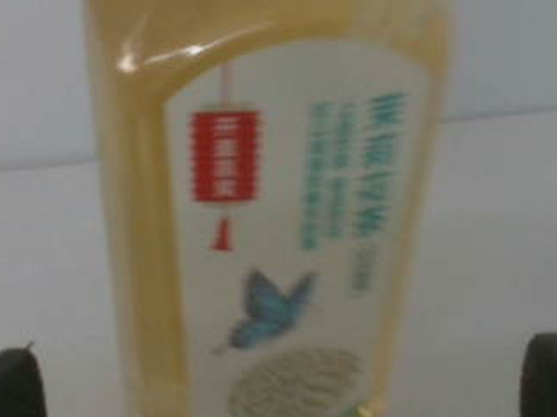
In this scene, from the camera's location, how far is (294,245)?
13.8cm

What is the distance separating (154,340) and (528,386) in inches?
2.92

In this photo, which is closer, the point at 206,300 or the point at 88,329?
the point at 206,300

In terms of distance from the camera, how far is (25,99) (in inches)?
11.62

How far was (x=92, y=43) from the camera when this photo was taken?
0.909 ft

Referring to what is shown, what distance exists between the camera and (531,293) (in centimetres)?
25.8

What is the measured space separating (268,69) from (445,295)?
0.157 meters

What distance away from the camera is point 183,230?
13.4 cm

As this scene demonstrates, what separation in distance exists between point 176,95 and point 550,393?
69mm

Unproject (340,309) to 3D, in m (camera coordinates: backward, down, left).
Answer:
(-0.155, 0.020, -0.012)

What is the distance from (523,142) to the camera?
0.326 meters

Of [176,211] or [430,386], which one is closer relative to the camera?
[176,211]

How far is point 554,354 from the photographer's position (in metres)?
0.108

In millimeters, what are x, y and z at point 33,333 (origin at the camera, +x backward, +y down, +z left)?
(-235, 38, 74)

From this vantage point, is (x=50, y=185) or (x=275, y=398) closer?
(x=275, y=398)

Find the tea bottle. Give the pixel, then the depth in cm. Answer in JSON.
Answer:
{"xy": [273, 217], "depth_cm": 13.3}

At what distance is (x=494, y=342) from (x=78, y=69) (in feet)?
0.583

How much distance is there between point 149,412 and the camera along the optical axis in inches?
6.93
